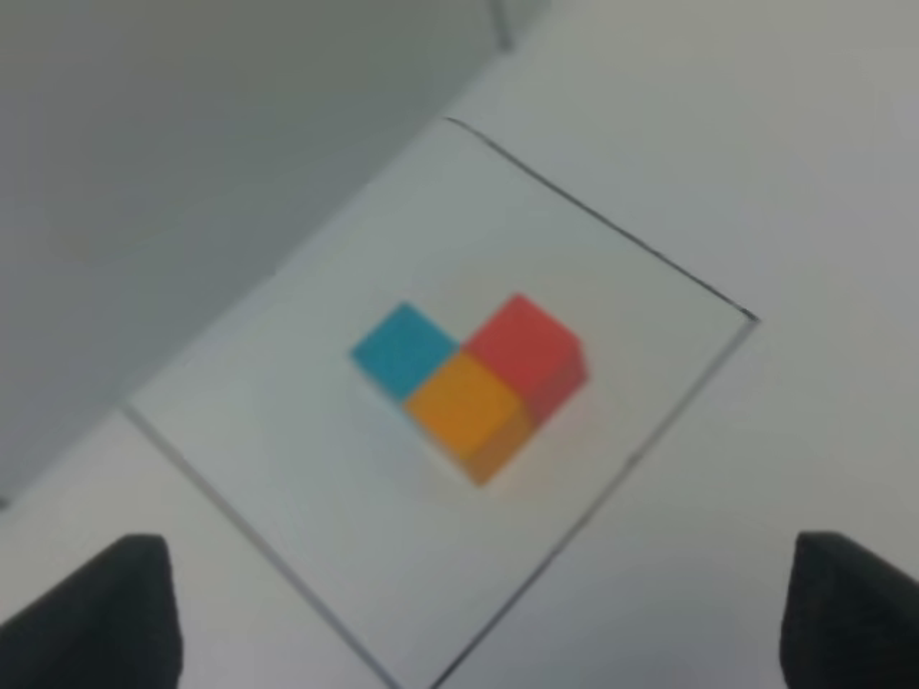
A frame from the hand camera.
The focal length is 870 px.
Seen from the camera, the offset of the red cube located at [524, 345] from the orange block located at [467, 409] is 2.7 cm to the right, 3.0 cm up and 1.2 cm forward.
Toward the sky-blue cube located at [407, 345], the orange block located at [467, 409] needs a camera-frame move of 3.0 cm to the left, 3.0 cm up and 2.8 cm forward.
